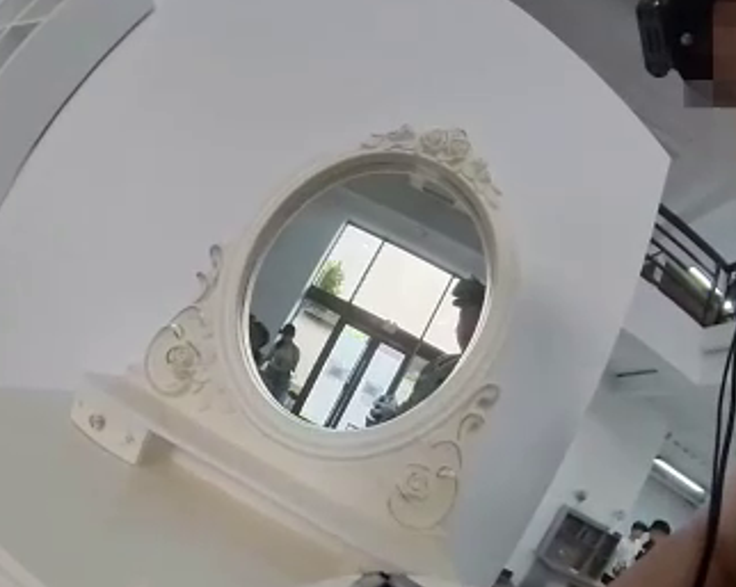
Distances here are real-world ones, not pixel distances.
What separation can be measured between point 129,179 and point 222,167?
0.260 metres

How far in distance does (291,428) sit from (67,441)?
0.391m

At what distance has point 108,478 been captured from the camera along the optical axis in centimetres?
39.9

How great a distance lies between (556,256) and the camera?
0.699 meters

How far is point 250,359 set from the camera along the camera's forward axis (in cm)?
64.7

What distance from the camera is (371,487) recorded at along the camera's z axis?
544 millimetres

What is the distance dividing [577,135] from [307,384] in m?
0.868

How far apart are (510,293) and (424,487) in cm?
40.5

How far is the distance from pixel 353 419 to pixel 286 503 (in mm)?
212

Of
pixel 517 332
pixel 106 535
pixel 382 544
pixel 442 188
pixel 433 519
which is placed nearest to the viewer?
pixel 106 535

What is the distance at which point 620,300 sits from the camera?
0.695m

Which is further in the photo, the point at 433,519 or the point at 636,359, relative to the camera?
the point at 636,359

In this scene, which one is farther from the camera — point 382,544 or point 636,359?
point 636,359

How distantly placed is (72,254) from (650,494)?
5422 millimetres

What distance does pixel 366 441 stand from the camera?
0.571 meters

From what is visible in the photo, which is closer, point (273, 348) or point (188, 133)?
point (273, 348)

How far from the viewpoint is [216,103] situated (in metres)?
0.830

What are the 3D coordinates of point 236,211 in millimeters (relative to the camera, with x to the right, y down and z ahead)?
(-269, -179, 723)

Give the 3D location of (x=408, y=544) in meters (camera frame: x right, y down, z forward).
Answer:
(0.069, 0.420, 0.477)

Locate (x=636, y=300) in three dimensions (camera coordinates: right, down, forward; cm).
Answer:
(196.9, -6.7, 222.8)

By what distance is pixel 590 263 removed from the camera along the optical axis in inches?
27.79

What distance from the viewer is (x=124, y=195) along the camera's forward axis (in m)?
0.771

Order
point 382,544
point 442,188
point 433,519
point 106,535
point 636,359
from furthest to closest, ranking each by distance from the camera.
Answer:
point 636,359 → point 442,188 → point 433,519 → point 382,544 → point 106,535
